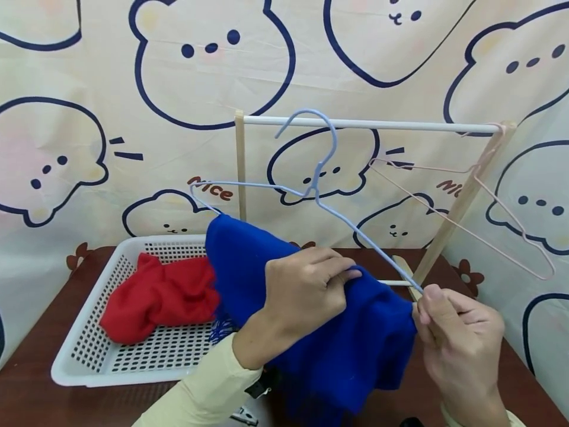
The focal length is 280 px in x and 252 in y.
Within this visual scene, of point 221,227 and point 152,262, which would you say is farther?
point 152,262

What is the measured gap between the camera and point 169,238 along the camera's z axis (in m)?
0.687

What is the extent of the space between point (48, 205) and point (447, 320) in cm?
69.7

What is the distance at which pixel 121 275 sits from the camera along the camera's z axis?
1.978ft

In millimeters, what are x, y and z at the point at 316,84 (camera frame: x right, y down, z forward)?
(57, -260, 515)

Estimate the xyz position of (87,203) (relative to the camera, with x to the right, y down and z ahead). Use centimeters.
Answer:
(-47.2, -2.6, 67.0)

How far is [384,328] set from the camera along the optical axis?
0.310 metres

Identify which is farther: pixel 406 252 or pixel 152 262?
pixel 406 252

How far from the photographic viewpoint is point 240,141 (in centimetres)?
42.9

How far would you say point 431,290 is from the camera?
261mm

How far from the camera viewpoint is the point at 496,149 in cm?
47.0

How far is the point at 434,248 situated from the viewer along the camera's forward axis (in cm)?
62.4

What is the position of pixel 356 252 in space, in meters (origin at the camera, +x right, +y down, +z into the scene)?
(0.213, 0.129, 0.839)

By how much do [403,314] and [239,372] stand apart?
18.2 cm

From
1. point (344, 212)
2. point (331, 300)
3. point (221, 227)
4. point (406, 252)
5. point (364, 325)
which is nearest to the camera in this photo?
point (331, 300)

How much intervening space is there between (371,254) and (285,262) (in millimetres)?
619

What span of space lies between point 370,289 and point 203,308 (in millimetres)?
373

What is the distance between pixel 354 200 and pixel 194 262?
0.434 meters

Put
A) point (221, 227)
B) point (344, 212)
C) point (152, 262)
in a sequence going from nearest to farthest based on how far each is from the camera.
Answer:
point (221, 227), point (152, 262), point (344, 212)

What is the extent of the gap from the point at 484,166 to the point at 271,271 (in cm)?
43.5

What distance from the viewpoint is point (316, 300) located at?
0.278 metres

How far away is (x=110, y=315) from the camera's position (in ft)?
1.682
